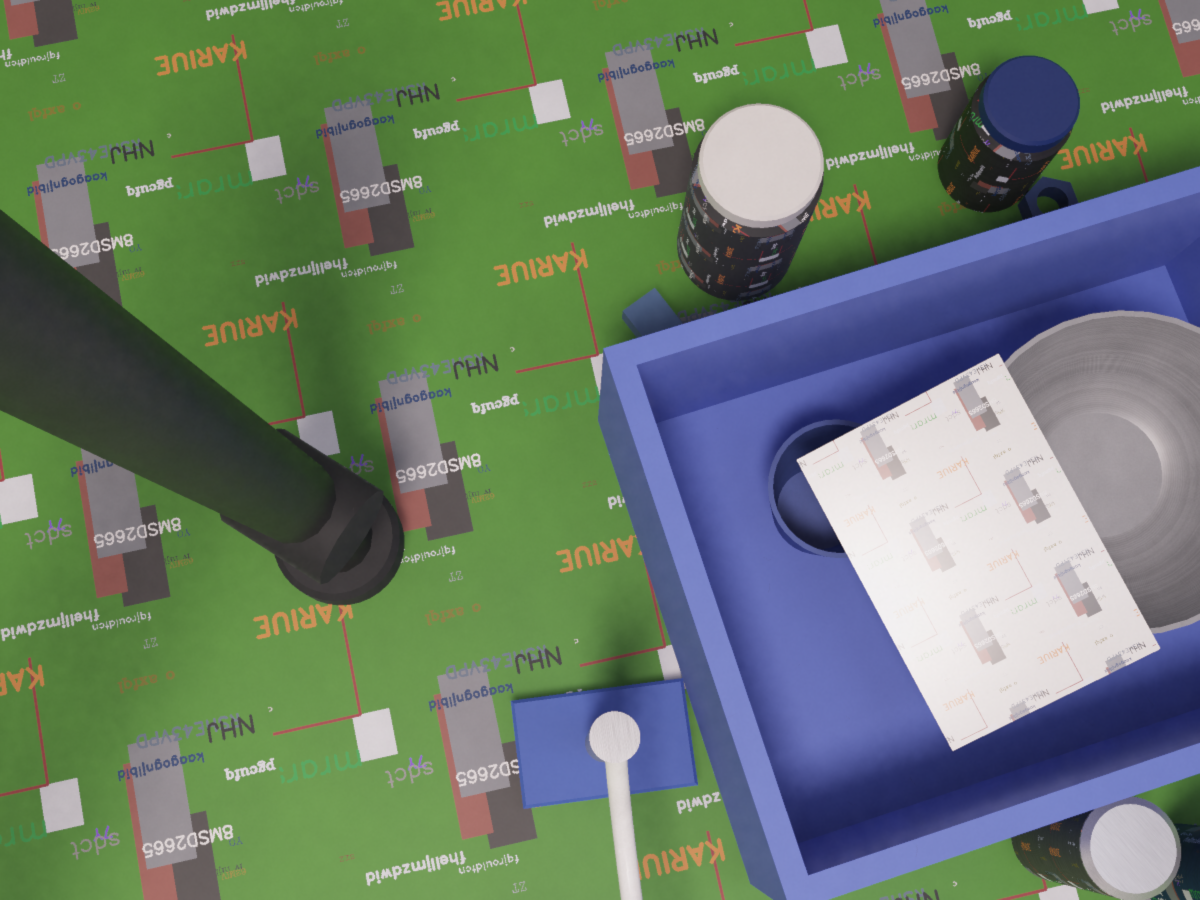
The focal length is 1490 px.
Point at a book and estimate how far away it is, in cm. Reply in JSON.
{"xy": [977, 553], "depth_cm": 79.9}
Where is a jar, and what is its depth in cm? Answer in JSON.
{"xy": [1008, 133], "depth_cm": 88.0}
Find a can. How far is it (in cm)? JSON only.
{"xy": [1106, 850], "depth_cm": 77.6}
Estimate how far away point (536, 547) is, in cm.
93.7
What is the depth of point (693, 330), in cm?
79.1
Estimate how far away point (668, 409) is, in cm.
92.3
